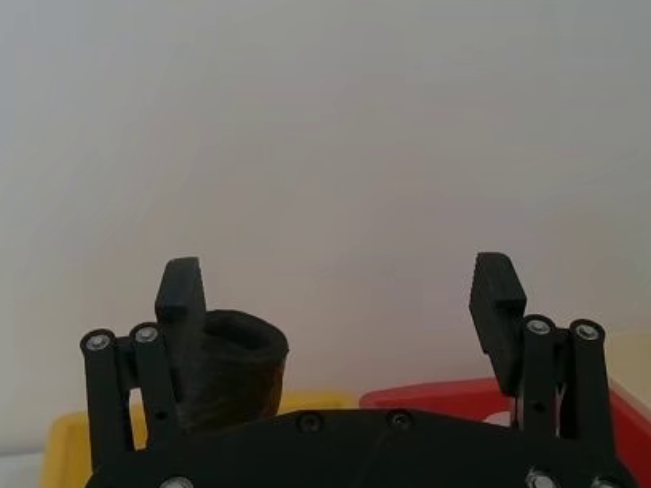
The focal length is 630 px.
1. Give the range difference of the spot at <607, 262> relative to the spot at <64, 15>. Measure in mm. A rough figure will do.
179 mm
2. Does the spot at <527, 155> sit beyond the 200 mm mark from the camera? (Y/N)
Y
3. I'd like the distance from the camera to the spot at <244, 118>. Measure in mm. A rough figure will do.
397 mm
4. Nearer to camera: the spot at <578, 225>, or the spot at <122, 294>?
The spot at <122, 294>
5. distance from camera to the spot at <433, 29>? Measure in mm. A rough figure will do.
409 mm
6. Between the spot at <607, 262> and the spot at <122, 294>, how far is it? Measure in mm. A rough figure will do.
391 mm
